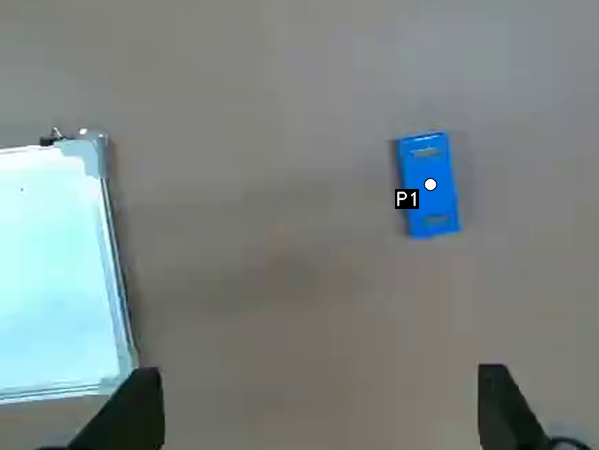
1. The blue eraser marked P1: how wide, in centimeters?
about 6.0 centimetres
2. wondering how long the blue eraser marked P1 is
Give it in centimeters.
about 11.2 centimetres
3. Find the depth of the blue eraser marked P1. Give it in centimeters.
about 56.7 centimetres
